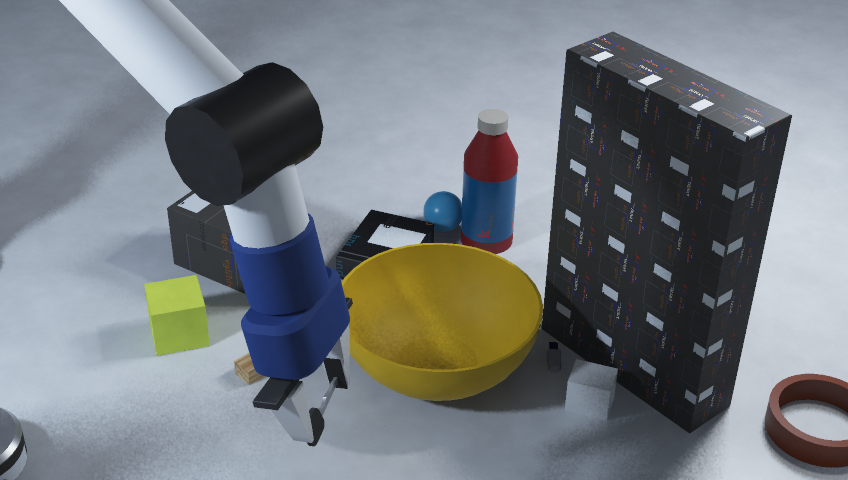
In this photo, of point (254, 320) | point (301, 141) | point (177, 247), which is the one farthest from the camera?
point (177, 247)

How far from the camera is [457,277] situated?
3.838 feet

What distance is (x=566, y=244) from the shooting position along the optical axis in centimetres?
109.7

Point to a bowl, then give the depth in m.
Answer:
(441, 319), 1.168 m

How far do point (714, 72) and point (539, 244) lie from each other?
0.474 metres

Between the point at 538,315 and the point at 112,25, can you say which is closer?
the point at 112,25

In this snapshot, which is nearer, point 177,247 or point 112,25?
point 112,25

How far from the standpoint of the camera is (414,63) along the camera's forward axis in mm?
1624

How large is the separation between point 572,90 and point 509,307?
0.752ft

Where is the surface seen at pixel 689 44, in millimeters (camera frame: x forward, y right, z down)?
(1682, 364, -268)

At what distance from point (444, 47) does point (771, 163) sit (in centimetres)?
79.5

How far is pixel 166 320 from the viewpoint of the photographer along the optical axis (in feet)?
3.656

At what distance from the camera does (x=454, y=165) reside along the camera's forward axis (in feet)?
4.644

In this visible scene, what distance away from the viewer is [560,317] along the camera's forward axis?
45.00 inches

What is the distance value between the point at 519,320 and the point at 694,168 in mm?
256

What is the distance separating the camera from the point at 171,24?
77.4 centimetres

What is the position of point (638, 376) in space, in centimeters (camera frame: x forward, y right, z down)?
(108.5, 19.0, 12.1)

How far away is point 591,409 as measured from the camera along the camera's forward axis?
107.1 cm

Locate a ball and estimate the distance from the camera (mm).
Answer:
[443,211], 1277 mm
